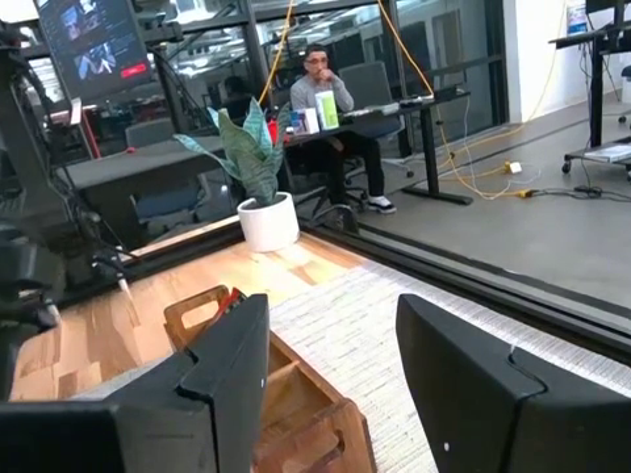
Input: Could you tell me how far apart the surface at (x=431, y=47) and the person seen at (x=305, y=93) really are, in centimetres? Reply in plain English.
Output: Taking depth into account, the surface at (x=431, y=47) and the person seen at (x=305, y=93) are 223.5 centimetres apart.
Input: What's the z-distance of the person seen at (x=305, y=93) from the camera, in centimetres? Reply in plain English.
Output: Seen from the camera, the person seen at (x=305, y=93) lies at a depth of 259.6 centimetres.
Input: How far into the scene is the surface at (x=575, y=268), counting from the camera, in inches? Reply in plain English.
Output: The camera sees the surface at (x=575, y=268) at a depth of 80.4 inches.
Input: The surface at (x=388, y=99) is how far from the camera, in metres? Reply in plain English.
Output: The estimated depth of the surface at (x=388, y=99) from the camera is 2.966 metres.
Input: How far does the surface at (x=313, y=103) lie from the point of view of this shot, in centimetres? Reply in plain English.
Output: In camera coordinates, the surface at (x=313, y=103) has a depth of 255.5 centimetres.
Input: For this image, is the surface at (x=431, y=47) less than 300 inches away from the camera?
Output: yes
